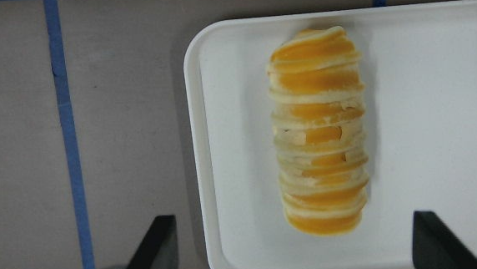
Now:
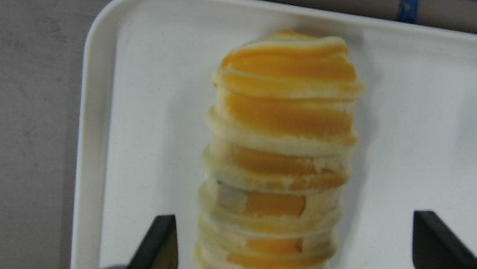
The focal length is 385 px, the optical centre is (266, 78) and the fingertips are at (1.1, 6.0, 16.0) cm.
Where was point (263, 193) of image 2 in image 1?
[314, 129]
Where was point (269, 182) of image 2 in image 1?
[317, 121]
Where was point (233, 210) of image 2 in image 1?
[299, 144]
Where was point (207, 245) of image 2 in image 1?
[287, 171]
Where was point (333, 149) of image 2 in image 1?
[351, 94]
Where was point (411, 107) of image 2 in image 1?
[395, 58]
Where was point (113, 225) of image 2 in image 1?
[221, 180]
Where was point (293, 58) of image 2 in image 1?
[313, 45]
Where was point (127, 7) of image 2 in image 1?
[203, 39]
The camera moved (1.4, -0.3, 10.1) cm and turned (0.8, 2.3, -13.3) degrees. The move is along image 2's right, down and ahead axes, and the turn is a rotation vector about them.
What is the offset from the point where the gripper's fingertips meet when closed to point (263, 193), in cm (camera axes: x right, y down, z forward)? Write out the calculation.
Match in image 1: (314, 129)
Lens distortion: small
Without the rotation = (314, 129) rotated by (-0.8, -2.3, 13.3) degrees = (285, 142)
Disparity in y = 142 - 193 = -51 px
Pixels from centre = 142 - 78 = 64 px
Depth = (focal length * move down - pixels from centre * move ahead) / disparity = (385 * (-0.3) - 64 * 10.1) / (-51) = (-115.5 - 646.4) / (-51) = -761.9 / (-51) = 14.9 cm
Right of the camera = (x - centre x) * depth / focal length = (263 - 266) * 14.9 / 385 = -0.1 cm
Down from the camera = (y - centre y) * depth / focal length = (193 - 78) * 14.9 / 385 = 4.5 cm
From the fingertips = (right, down, depth) - fingertips = (-0.1, 4.5, 14.9) - (1.1, 6.0, 16.0) = (-1.2, -1.5, -1.1) cm
Would the fingertips close on that exact spot? maybe
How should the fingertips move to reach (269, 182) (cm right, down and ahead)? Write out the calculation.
Match in image 1: (317, 121)
Lens distortion: small
Without the rotation = (317, 121) rotated by (-0.8, -2.3, 13.3) degrees = (290, 135)
Disparity in y = 135 - 182 = -47 px
Pixels from centre = 135 - 78 = 57 px
Depth = (focal length * move down - pixels from centre * move ahead) / disparity = (385 * (-0.3) - 57 * 10.1) / (-47) = (-115.5 - 575.7) / (-47) = -691.2 / (-47) = 14.7 cm
Right of the camera = (x - centre x) * depth / focal length = (269 - 266) * 14.7 / 385 = 0.1 cm
Down from the camera = (y - centre y) * depth / focal length = (182 - 78) * 14.7 / 385 = 4.0 cm
From the fingertips = (right, down, depth) - fingertips = (0.1, 4.0, 14.7) - (1.1, 6.0, 16.0) = (-1.0, -2.0, -1.3) cm
Would the fingertips close on that exact spot? no
